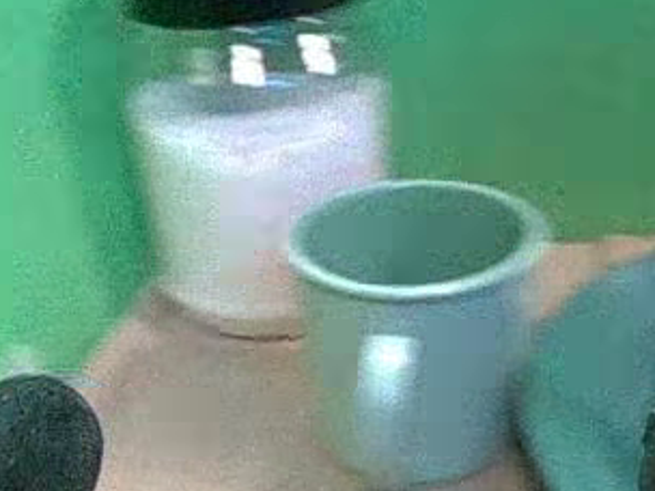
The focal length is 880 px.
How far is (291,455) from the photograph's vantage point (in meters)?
0.304

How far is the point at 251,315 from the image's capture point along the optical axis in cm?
36.6

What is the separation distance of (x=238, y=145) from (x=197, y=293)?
0.070 meters

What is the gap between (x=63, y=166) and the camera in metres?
0.350

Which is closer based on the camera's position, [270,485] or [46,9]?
[270,485]

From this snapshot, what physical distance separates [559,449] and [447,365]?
4.1 cm

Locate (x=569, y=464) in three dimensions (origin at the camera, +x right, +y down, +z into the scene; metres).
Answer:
(0.070, 0.063, 0.249)

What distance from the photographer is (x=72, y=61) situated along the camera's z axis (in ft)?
1.167

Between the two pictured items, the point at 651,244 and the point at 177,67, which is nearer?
the point at 177,67

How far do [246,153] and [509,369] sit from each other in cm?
13.1

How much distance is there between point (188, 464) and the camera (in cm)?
30.4

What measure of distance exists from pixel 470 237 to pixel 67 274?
160 millimetres

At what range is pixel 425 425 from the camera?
268 millimetres

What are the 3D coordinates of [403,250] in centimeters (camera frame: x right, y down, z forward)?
(2.7, 0.2, 32.1)

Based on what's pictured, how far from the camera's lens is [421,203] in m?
0.319

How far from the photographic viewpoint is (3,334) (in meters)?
0.315

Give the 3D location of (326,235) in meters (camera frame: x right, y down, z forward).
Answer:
(0.000, -0.003, 0.309)

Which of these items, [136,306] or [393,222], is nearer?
[393,222]

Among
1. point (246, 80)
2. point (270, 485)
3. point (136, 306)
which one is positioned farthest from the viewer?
point (136, 306)

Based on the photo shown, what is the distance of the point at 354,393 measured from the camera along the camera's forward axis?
26.6 cm

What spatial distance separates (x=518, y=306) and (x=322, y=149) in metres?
0.113

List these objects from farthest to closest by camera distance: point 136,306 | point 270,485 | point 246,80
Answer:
point 136,306 → point 246,80 → point 270,485

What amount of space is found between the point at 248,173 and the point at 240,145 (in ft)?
0.036
